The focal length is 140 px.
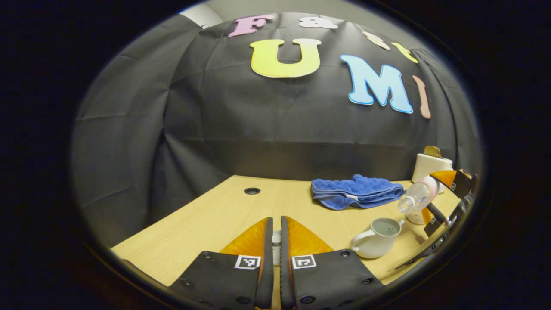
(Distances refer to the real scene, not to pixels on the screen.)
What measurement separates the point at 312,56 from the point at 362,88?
27.4 centimetres

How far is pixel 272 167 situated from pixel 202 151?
350mm

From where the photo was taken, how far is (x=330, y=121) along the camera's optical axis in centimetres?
50.5

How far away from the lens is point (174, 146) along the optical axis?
57.1cm

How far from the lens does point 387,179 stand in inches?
19.47

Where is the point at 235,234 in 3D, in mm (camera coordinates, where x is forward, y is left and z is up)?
(235, 83, -176)

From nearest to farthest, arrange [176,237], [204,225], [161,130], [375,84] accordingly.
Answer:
[176,237] < [204,225] < [375,84] < [161,130]

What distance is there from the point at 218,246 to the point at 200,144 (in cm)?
53.8

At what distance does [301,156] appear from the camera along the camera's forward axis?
56.0 cm

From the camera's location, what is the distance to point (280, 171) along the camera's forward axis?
605 mm

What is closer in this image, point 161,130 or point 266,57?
point 266,57

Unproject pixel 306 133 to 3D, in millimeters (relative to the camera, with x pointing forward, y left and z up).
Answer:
(529, -121, 112)

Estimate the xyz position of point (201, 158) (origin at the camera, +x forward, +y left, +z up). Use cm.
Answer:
(61.6, 37.1, 0.0)

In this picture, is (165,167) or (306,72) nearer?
(306,72)

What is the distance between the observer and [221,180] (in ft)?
2.16

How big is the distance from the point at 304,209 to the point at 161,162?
0.77 metres

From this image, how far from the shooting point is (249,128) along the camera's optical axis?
54.8 cm

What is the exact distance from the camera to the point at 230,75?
488 mm

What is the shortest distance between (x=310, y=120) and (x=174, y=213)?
0.59 meters

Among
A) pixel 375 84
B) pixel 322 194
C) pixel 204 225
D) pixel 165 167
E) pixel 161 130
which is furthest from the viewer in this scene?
pixel 165 167

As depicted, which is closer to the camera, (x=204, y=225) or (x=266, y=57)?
(x=204, y=225)

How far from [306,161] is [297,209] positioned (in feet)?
0.87

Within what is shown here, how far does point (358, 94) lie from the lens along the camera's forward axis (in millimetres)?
457
